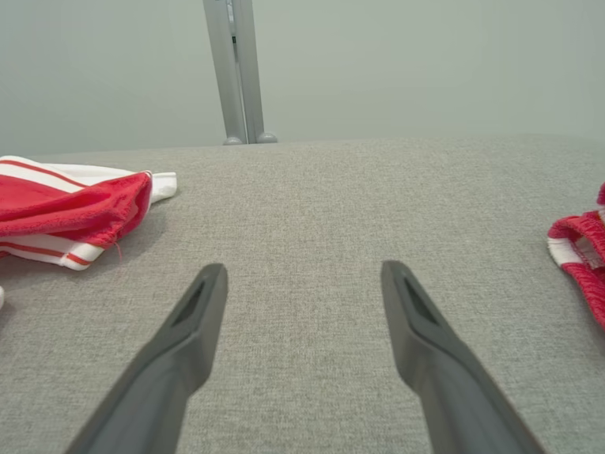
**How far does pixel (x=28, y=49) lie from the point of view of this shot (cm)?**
58.4

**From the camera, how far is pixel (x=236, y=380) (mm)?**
171

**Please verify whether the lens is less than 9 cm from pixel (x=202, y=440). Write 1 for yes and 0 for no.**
0

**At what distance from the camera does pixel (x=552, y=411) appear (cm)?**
16.0

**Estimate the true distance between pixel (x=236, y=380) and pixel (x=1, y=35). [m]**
0.690

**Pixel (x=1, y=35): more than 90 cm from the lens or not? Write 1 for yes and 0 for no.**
0

